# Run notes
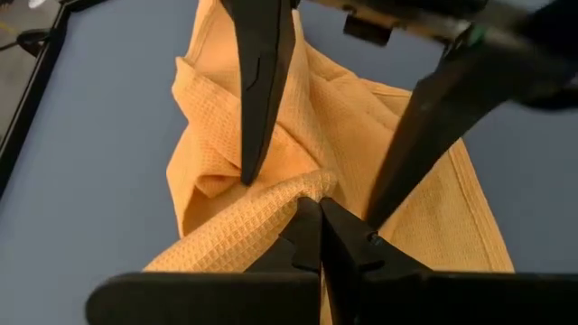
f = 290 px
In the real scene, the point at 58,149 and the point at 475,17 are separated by 502 mm, point to point.
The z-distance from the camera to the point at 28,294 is 319 mm.
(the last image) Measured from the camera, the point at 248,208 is 119 mm away.
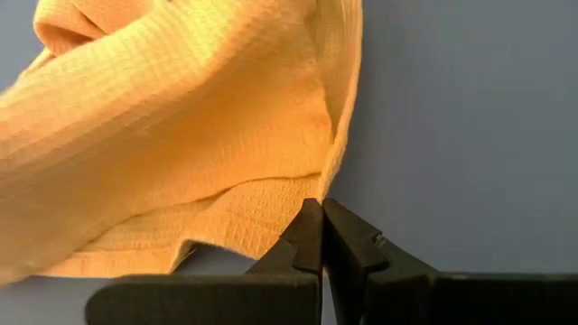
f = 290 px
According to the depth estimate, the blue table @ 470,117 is 124 mm from the camera.
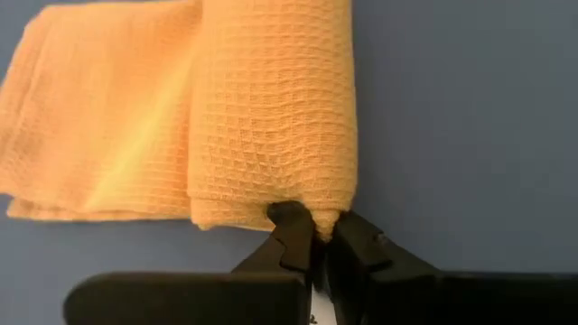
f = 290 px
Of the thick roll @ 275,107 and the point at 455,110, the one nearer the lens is the thick roll @ 275,107.
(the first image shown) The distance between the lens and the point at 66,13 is 560 mm.
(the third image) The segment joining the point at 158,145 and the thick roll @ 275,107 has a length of 69 mm.
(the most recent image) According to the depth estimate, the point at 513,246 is 113 mm from the camera.
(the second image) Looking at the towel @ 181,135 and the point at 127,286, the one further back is the towel @ 181,135.
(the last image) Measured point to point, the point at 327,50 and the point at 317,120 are 27 mm apart.
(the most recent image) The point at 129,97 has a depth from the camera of 160 mm.
